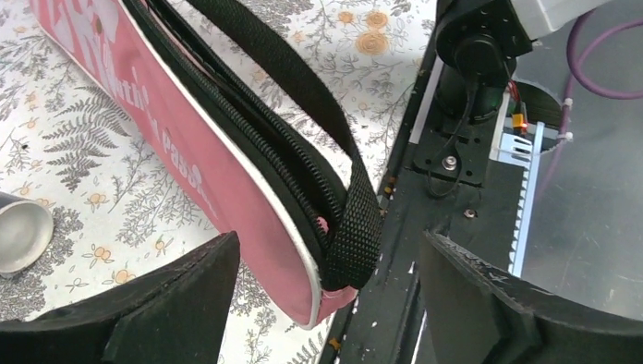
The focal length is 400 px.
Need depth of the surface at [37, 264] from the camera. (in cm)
38 centimetres
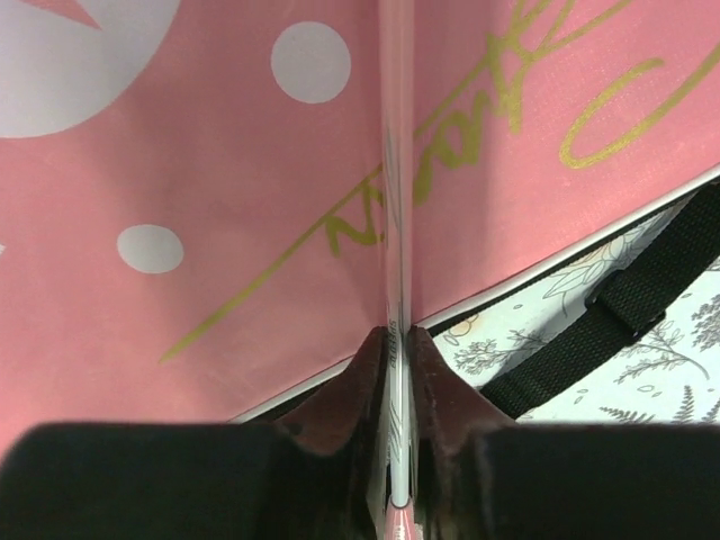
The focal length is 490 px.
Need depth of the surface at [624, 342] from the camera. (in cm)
17 centimetres
